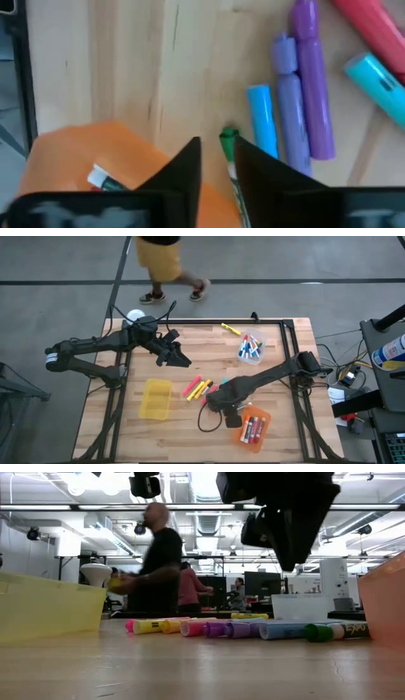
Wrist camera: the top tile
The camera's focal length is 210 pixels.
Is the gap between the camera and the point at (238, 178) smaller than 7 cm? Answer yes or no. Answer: no
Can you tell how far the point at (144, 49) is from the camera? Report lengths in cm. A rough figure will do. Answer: 18 cm
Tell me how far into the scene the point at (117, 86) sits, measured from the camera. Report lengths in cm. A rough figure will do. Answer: 20 cm
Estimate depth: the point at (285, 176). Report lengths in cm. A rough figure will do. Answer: 7 cm
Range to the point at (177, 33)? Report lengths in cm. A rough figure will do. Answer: 17 cm
